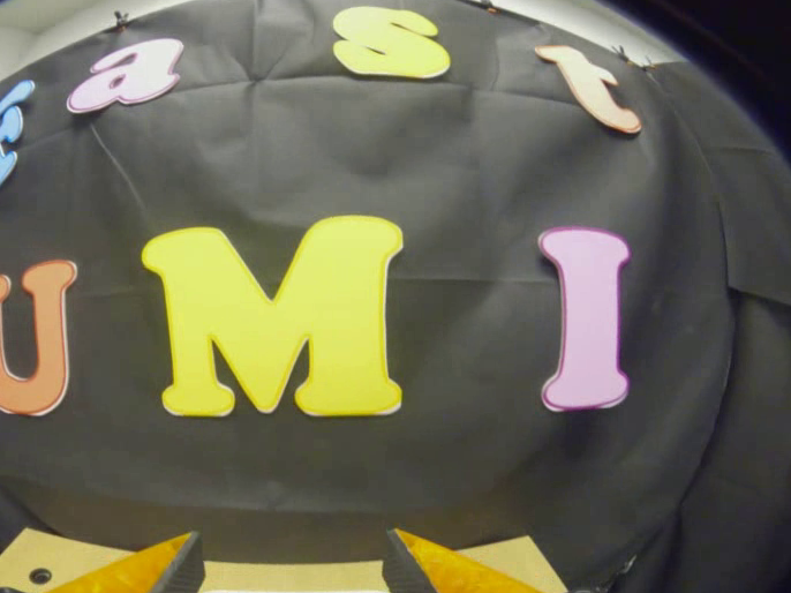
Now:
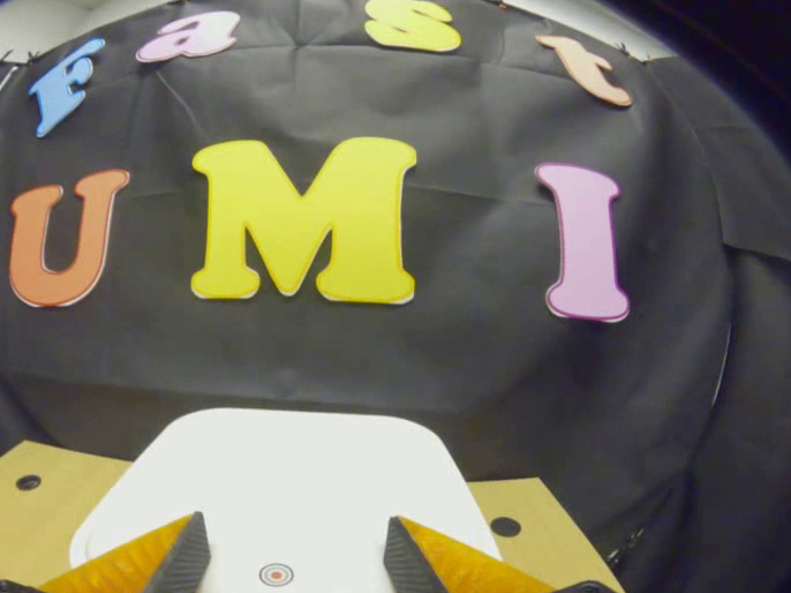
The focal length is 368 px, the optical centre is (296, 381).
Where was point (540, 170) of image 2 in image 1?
[543, 239]
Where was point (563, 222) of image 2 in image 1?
[566, 302]
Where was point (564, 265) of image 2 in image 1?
[564, 353]
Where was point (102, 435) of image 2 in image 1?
[100, 530]
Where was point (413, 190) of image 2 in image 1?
[399, 283]
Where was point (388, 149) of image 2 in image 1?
[368, 231]
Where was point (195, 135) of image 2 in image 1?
[141, 218]
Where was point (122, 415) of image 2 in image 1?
[116, 517]
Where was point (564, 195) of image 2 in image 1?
[569, 269]
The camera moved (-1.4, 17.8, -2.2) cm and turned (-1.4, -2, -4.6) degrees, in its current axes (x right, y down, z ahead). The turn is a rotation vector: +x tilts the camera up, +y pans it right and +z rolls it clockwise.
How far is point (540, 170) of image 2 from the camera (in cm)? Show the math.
Match in image 1: (543, 239)
Lens distortion: too large to triangulate
Depth ≈ 39.3 cm
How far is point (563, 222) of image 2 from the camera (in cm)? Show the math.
Match in image 1: (566, 302)
Lens distortion: too large to triangulate
Depth ≈ 40.6 cm
